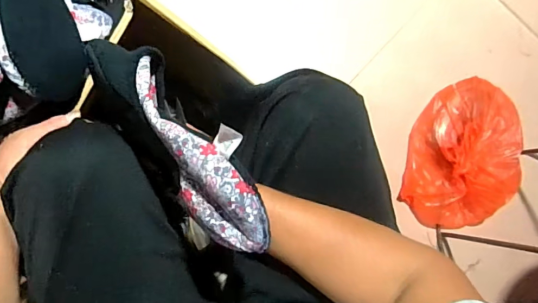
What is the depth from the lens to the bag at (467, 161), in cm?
84.2
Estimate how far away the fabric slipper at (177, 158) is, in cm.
35.1
